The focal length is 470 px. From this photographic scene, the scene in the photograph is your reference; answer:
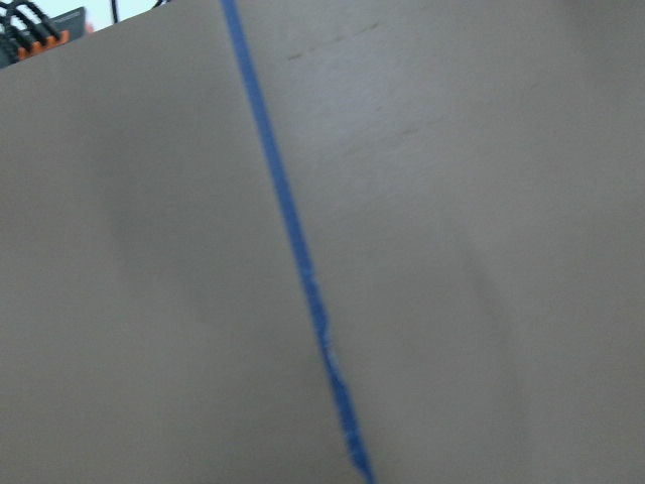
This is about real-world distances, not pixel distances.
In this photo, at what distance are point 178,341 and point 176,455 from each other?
0.069 m

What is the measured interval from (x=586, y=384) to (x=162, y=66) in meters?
0.347

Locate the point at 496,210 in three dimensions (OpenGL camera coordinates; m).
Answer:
(0.108, 0.019, -0.292)

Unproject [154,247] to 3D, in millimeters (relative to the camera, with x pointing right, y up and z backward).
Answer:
(-114, -5, -314)

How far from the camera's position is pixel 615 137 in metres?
0.292

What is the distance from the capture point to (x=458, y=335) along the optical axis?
0.929 feet

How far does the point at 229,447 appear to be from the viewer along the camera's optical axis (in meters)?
0.287

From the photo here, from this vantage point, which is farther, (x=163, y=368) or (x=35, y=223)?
(x=35, y=223)

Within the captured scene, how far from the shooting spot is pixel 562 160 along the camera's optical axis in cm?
29.3

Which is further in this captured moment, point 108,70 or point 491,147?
point 108,70

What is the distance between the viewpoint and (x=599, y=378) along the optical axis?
0.887 feet

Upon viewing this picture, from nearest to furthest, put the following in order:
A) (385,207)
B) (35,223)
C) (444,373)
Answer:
(444,373), (385,207), (35,223)

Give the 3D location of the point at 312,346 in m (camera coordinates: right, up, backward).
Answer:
(-0.007, -0.066, -0.291)

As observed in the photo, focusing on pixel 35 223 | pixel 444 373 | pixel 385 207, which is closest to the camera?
pixel 444 373

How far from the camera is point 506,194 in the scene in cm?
29.3

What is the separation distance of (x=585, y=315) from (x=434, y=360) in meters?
0.093

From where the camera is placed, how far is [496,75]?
307 mm

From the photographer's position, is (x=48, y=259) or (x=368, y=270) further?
(x=48, y=259)

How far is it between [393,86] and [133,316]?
0.758 feet

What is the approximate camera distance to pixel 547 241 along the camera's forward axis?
0.286 m

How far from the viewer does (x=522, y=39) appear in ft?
1.016

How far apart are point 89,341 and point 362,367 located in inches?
7.09

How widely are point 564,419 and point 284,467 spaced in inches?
6.56
